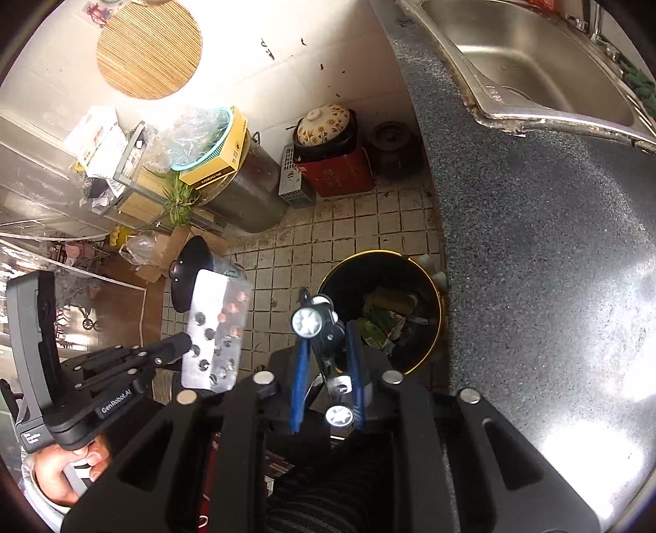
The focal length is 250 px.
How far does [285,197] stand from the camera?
3.652 feet

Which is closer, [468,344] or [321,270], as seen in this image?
[468,344]

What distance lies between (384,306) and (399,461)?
0.62 meters

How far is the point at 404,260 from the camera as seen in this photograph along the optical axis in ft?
1.49

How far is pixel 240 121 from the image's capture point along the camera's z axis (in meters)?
0.86

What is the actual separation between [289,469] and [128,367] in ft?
1.47

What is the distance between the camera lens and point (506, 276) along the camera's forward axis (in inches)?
5.84

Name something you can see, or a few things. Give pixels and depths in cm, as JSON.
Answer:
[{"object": "desk", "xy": [532, 246], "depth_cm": 14.3}, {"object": "bin", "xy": [434, 288], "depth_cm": 41.2}, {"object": "black roller clip", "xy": [326, 330], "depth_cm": 11.0}]

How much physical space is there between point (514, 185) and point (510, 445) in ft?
0.63

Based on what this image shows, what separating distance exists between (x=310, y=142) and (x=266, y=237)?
55.9cm

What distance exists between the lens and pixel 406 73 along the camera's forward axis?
0.23 meters

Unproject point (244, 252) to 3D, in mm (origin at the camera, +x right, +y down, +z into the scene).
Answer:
(-452, -86, 1279)

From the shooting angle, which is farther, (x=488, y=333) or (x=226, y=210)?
(x=226, y=210)

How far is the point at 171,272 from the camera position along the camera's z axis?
3.451 ft

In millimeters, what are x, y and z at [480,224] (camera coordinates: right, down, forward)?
(114, -34, 164)

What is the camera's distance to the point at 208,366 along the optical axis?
0.19 m

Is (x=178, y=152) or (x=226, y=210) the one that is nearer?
(x=178, y=152)

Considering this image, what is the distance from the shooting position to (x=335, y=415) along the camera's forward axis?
3.54 inches
